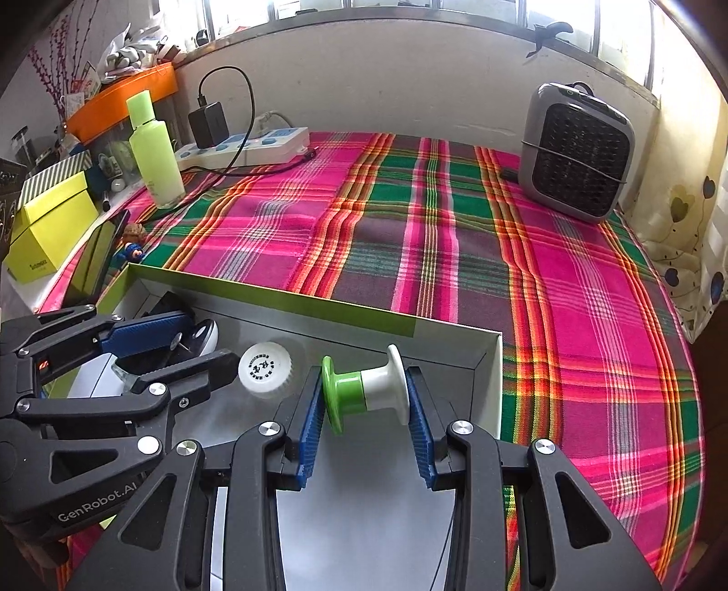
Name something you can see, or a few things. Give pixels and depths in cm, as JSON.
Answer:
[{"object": "green-and-white spool", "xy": [367, 388], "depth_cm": 10.2}, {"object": "white cap", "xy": [265, 368], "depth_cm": 11.9}]

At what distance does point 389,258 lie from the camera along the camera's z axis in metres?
0.18

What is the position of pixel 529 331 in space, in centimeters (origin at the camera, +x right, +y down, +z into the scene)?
(10.0, 1.6, 14.5)

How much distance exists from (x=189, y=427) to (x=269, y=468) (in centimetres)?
8.7

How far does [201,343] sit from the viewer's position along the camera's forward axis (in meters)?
0.13

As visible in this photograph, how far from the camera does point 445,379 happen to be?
13.0cm

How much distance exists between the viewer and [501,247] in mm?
191

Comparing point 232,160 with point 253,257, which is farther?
point 232,160

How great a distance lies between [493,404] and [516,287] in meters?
0.10

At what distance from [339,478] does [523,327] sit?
0.13 meters

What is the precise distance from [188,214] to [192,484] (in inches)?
10.98

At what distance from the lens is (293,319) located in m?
0.14

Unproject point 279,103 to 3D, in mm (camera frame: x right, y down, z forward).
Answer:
(-150, -369, 400)

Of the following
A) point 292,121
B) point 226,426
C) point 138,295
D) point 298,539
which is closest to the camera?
point 298,539

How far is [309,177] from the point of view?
0.880 ft

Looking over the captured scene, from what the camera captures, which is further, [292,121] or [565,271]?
[292,121]

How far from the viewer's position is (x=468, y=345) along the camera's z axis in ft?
0.38

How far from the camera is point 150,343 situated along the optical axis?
4.70 inches
